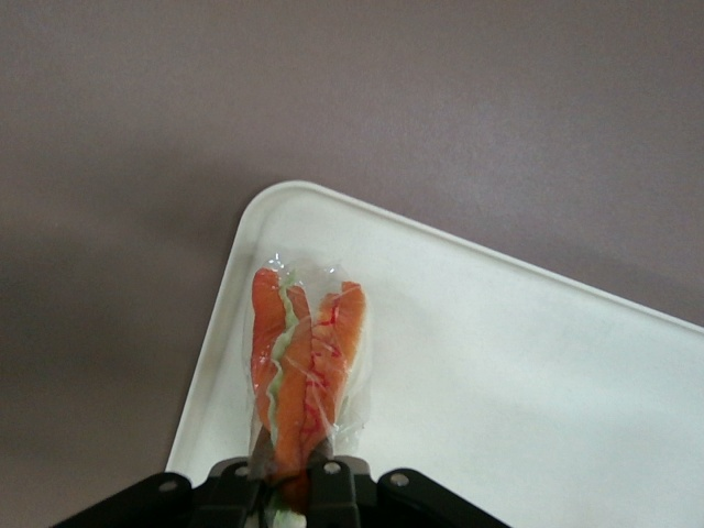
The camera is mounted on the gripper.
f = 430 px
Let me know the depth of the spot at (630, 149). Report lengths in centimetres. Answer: around 23.8cm
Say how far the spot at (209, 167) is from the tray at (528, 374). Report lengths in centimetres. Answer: around 22.7cm
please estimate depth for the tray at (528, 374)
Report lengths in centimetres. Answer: around 26.1cm
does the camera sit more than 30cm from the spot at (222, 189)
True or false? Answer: false
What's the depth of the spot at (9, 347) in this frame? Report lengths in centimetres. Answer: around 26.5cm
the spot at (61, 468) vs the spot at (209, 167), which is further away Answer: the spot at (61, 468)
